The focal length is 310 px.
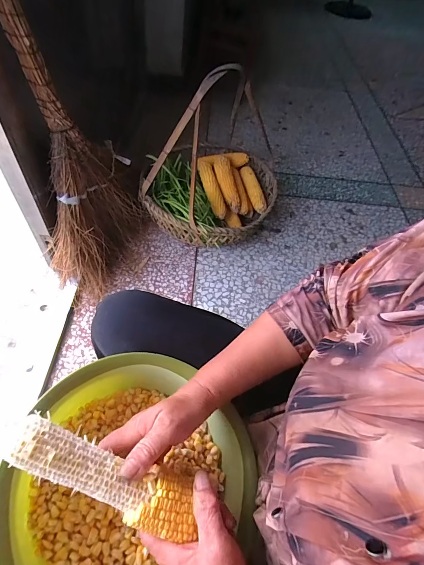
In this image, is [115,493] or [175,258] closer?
[115,493]

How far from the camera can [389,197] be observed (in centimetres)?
143.2

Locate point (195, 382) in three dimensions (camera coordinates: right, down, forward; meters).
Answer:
(-0.020, 0.112, 0.351)

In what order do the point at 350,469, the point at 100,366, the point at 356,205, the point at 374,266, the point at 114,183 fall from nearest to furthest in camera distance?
the point at 350,469 < the point at 374,266 < the point at 100,366 < the point at 114,183 < the point at 356,205

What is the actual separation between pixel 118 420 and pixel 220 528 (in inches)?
7.83

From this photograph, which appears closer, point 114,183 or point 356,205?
point 114,183

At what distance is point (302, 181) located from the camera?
1.401m

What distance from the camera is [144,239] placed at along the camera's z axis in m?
1.070

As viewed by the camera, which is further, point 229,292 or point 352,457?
point 229,292

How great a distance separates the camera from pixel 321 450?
0.247m

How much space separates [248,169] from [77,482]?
111.7 cm

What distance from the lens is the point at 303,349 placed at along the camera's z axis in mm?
379

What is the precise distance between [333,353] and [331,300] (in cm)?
10.0

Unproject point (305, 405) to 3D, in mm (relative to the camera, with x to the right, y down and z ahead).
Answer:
(79, 106, 275)

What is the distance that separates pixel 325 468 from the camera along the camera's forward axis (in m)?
0.239

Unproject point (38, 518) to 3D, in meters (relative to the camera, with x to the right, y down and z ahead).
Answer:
(-0.187, 0.254, 0.326)

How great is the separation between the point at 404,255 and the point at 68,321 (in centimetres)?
83.5

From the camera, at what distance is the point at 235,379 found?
0.360 metres

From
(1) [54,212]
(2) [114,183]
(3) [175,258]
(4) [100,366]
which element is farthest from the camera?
(3) [175,258]

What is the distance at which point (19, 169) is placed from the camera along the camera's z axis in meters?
0.646

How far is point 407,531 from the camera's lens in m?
0.184

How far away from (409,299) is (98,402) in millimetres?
379
